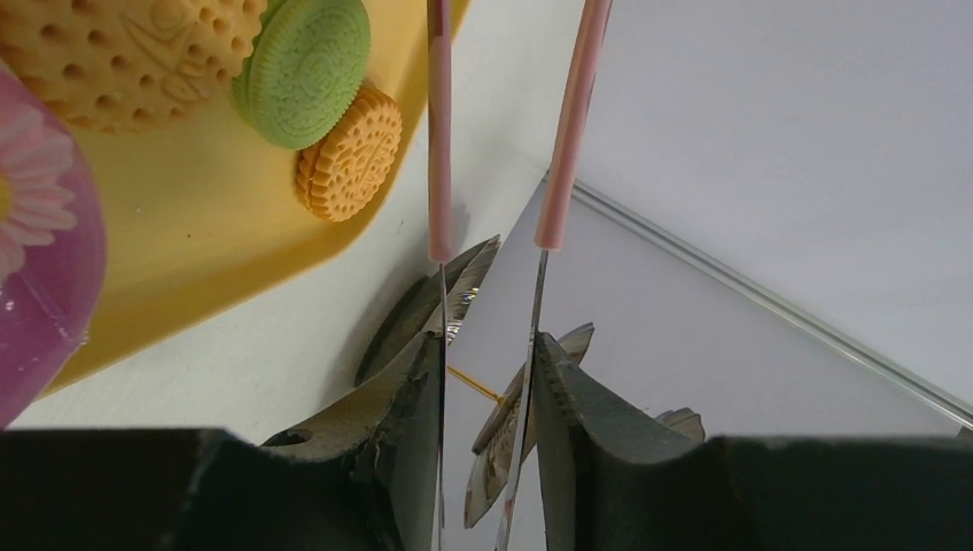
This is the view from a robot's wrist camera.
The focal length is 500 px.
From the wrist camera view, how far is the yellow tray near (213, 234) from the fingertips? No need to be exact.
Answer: 84mm
